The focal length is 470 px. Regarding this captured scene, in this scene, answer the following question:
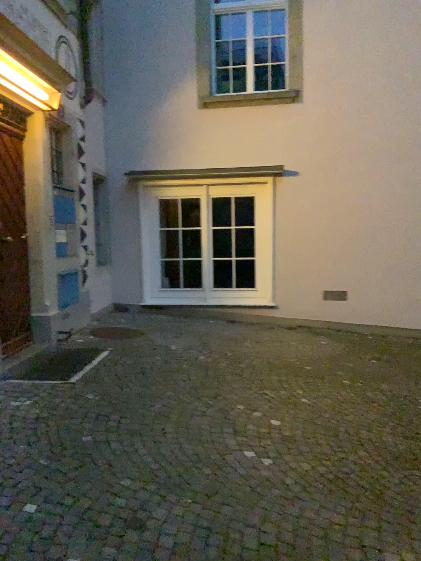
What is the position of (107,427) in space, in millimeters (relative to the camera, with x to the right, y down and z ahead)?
(-689, 1033, 3145)

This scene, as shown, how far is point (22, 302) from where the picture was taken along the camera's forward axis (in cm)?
483

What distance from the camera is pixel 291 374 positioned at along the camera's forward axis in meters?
4.49

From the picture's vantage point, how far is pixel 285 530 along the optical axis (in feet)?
7.45

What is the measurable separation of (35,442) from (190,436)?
0.98m

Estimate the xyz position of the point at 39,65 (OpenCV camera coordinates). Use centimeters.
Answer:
(-159, -196, 437)

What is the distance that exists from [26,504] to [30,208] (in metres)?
3.17

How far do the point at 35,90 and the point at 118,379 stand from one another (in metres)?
2.82

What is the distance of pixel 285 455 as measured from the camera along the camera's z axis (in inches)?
117

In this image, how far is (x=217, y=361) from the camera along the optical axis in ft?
15.5

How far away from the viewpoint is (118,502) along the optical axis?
238 centimetres

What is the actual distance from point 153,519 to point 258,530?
51cm

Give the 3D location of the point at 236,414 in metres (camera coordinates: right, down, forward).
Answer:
(0.21, 1.06, 3.52)

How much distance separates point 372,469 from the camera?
288 cm

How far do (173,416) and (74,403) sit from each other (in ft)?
2.47

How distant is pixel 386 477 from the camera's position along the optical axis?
280cm

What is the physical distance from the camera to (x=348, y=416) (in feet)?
12.0

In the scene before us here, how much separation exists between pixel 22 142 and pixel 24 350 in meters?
2.08
